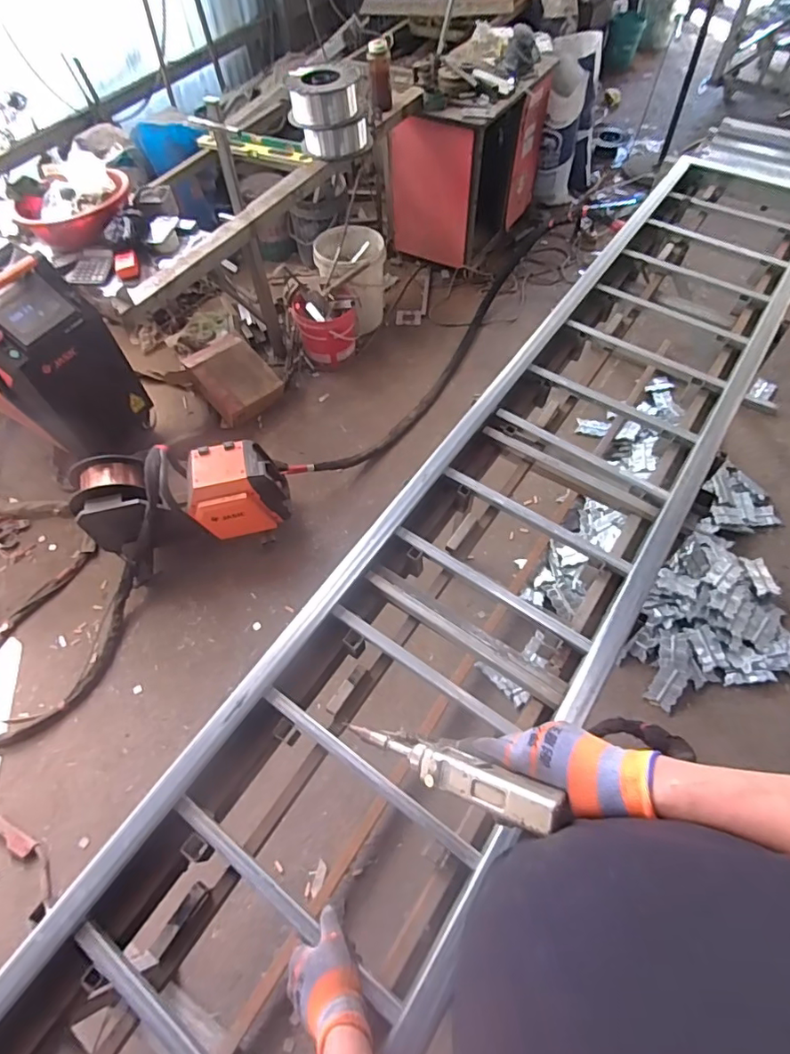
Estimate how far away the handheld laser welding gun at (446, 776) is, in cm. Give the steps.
Edge pixels: (346, 727), (566, 822)
True span ≈ 24.3 cm
Apparent span = sqrt((566 - 346)^2 + (822 - 727)^2) = 240 px
Focal length ≈ 520 px
Depth = focal length * true span / apparent span = 520 * 24.3 / 240 = 52.6 cm
